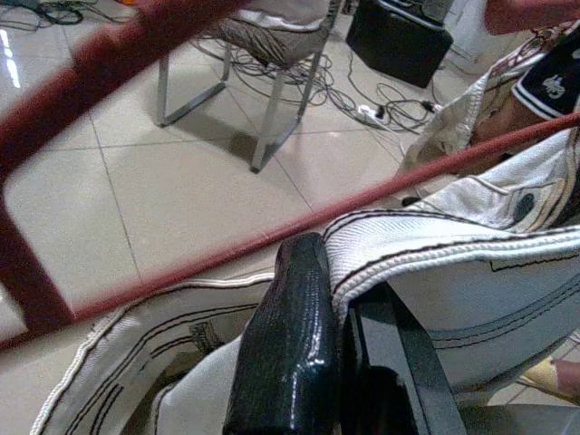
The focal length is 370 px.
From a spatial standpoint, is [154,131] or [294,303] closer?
[294,303]

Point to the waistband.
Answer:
(426, 245)

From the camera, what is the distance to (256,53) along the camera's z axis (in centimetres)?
97.2

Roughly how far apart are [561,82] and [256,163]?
2.717ft

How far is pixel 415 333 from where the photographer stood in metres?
0.065

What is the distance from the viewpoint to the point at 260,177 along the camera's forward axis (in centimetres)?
121.6

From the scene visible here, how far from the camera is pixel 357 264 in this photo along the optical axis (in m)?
0.071

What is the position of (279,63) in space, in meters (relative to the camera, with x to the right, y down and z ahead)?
(-0.038, -0.410, 0.968)

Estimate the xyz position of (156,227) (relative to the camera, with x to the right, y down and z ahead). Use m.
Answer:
(-0.364, 0.027, 0.962)

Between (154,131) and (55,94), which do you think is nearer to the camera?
(55,94)

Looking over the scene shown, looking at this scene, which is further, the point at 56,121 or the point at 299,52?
the point at 299,52

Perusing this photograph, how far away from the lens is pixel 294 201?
119.4 cm

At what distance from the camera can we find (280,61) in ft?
3.157

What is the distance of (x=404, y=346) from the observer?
0.207ft

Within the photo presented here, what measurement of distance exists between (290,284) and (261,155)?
1131 millimetres

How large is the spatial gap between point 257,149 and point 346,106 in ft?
2.454

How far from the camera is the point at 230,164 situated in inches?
47.71
